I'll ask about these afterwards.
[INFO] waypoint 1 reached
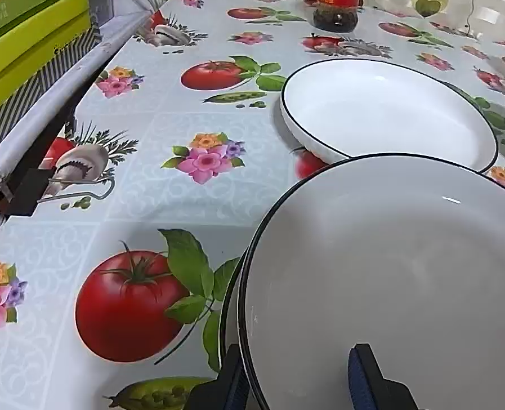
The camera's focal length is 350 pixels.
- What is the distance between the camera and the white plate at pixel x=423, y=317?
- 13.5 centimeters.
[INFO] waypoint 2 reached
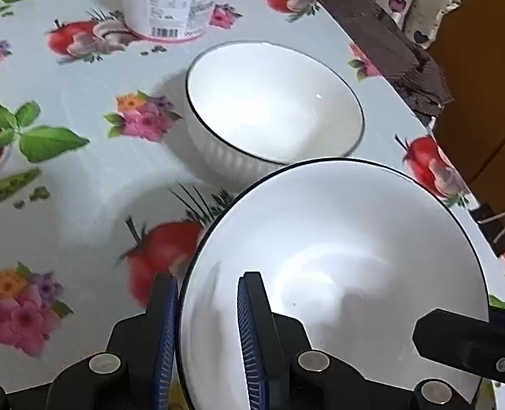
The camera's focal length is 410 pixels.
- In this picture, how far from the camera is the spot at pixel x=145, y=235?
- 24.1 centimeters.
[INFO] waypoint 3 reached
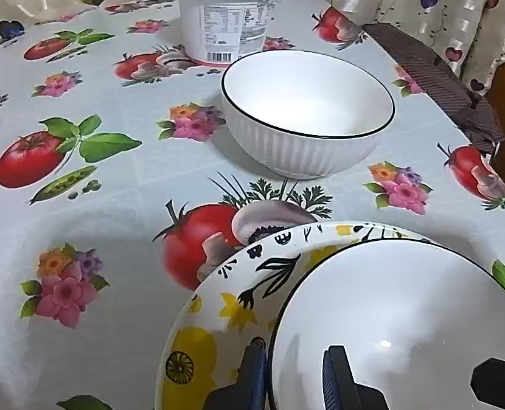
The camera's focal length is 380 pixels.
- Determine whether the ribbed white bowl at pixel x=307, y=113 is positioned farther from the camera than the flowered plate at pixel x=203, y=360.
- Yes.
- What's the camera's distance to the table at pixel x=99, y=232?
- 22.9 centimeters.
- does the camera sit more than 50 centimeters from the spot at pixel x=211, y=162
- No.
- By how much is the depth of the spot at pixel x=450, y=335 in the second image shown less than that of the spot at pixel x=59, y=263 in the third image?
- 8.2 centimeters.
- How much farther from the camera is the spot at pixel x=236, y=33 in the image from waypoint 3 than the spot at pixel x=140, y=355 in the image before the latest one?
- 26.7 centimeters.
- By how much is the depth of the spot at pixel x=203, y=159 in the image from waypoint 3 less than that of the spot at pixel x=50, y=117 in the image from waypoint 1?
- 7.8 centimeters.
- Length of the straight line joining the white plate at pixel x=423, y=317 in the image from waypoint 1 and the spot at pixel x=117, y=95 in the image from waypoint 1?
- 33.4 centimeters.
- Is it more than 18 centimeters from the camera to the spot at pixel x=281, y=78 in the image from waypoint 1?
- Yes.
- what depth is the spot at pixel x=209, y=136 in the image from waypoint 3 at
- 29.8 centimeters.
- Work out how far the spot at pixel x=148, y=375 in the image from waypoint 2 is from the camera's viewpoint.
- 7.8 centimeters.
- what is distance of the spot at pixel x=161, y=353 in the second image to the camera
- 8.5 centimeters.
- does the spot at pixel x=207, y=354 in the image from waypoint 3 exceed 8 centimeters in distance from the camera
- Yes.
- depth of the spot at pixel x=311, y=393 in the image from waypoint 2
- 7.5 centimeters.
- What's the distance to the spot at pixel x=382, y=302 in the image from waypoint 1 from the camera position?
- 14.0 centimeters.
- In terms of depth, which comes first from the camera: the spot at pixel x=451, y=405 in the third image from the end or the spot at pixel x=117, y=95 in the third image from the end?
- The spot at pixel x=451, y=405 in the third image from the end.
